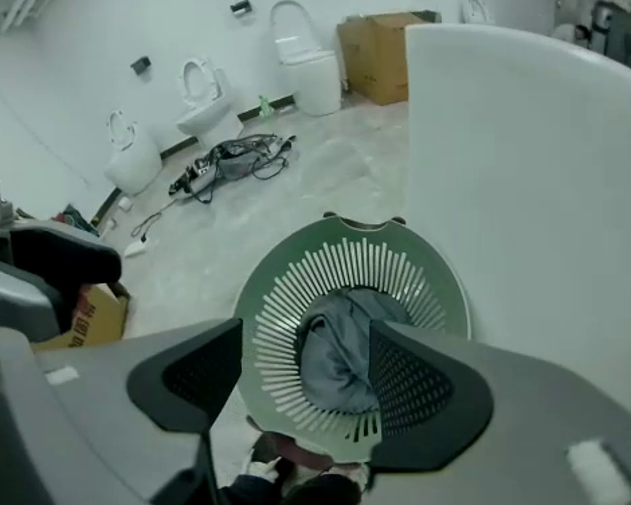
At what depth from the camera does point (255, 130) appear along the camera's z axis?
1.510 metres

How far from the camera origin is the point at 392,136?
0.989 m

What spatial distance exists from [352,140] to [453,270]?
1039mm

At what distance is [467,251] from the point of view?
0.214m

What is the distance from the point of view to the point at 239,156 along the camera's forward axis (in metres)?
1.127

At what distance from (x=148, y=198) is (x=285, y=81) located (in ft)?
5.567

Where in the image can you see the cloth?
[334,349]

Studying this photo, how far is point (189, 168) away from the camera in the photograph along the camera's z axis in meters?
1.065

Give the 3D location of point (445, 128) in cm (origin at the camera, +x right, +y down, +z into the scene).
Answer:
(14.4, -13.0, 17.7)

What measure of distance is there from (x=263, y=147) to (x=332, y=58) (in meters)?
0.818

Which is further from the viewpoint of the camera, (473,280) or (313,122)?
(313,122)

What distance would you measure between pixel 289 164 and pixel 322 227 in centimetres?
82.1

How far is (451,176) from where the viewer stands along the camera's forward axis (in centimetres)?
20.1

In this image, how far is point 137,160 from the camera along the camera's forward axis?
4.619 ft

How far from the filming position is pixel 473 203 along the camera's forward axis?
7.06 inches

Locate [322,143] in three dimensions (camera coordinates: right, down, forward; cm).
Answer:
(5.0, -65.0, 110.4)

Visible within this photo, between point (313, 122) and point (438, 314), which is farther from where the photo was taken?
point (313, 122)

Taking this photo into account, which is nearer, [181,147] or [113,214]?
[113,214]
